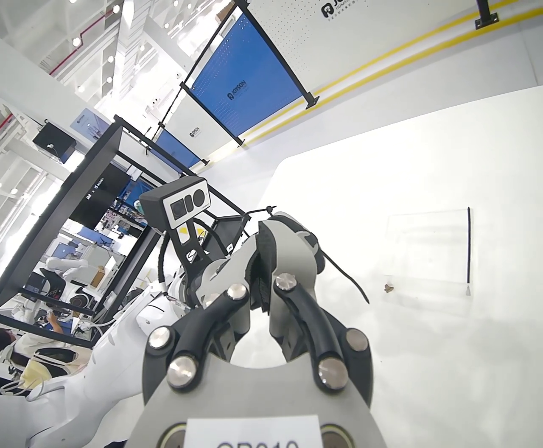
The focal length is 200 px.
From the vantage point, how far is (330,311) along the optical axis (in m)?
0.323

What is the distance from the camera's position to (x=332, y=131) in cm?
189.1

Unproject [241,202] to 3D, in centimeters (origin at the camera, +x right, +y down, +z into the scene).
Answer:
(-25.4, -26.1, 248.8)

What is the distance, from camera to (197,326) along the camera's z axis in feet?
0.234

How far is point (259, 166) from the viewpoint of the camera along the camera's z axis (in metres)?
2.669

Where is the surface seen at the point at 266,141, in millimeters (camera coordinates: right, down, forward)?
(67, -1203, 2979)

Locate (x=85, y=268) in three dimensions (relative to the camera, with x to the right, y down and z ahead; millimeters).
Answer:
(-1306, 318, 1512)

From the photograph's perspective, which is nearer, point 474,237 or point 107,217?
point 474,237

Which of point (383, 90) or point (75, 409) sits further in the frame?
point (383, 90)

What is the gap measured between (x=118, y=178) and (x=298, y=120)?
2313 millimetres

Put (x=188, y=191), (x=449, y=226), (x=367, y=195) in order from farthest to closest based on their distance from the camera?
1. (x=367, y=195)
2. (x=449, y=226)
3. (x=188, y=191)

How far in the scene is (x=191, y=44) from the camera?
13.063 feet

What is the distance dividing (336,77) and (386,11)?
28.06 inches

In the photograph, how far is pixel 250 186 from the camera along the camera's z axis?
2.540m

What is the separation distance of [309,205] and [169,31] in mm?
5448

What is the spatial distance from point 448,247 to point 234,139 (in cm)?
368.6

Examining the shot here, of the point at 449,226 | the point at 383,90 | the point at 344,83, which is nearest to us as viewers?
the point at 449,226

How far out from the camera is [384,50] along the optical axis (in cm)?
180.9

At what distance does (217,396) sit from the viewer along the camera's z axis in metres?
0.054

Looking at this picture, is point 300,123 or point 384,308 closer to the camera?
point 384,308

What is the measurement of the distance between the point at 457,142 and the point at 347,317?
33.5 cm

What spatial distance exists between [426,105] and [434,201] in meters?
1.516

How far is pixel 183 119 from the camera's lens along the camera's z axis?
11.974ft
